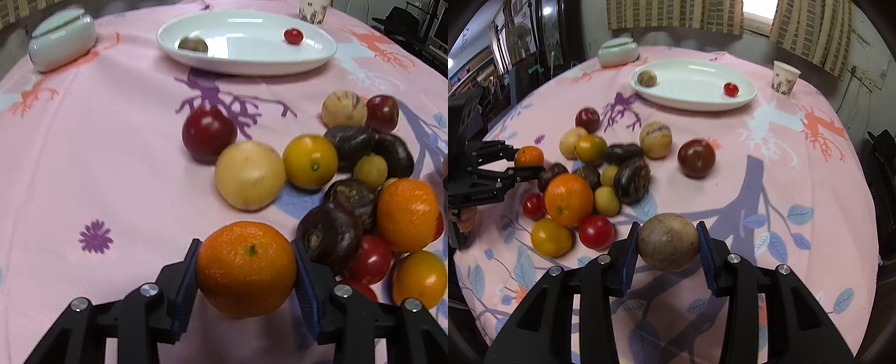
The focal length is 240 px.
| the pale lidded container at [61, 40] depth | 0.282 m |
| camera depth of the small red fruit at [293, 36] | 0.312 m |
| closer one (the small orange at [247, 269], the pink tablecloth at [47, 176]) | the small orange |
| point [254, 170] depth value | 0.143 m |
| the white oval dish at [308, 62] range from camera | 0.230 m |
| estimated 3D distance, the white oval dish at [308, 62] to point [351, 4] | 1.231 m |
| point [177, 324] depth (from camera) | 0.068 m |
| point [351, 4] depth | 0.922 m |
